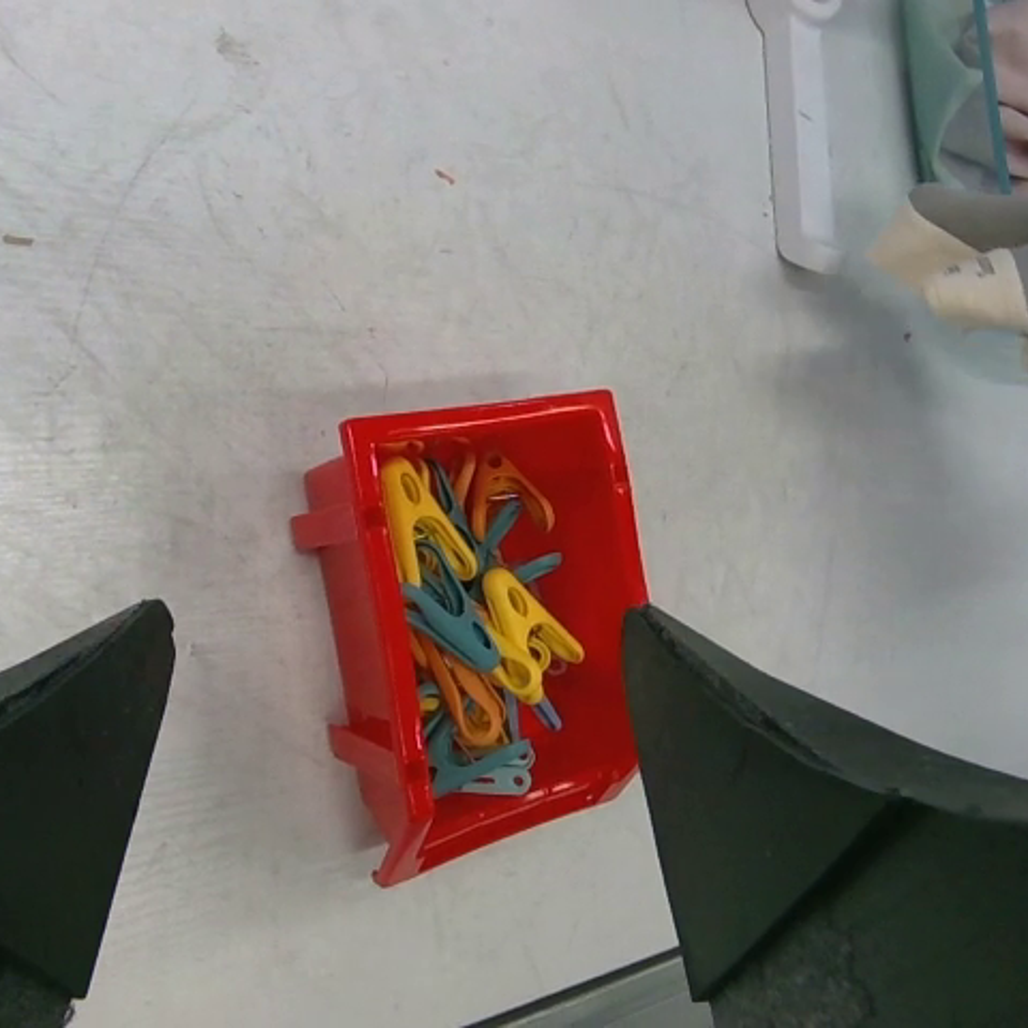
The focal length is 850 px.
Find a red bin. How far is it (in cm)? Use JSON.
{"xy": [564, 440], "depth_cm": 35.1}
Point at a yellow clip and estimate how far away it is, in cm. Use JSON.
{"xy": [416, 515], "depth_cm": 33.4}
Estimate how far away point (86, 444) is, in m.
0.326
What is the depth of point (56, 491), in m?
0.319
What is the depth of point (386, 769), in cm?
30.2
